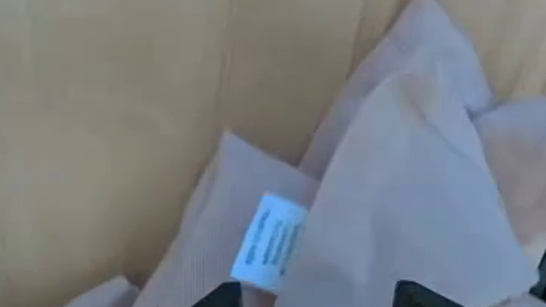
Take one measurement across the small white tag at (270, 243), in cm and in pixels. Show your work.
True size ≈ 1.2 cm
Opposite edges: (247, 234), (290, 251)
Size in the image = √((290 − 247)² + (251 − 234)²) = 46 px
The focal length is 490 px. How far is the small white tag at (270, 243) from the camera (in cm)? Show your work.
Depth = focal length × true size ÷ size in the image = 490 × 1.2 ÷ 46 = 12.8 cm
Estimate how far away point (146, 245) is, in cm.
16.1
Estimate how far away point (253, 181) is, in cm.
13.4
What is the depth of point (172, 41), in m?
0.131
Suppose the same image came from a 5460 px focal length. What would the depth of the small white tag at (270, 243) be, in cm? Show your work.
Depth = focal length × true size ÷ size in the image = 5460 × 1.2 ÷ 46 = 142.4 cm
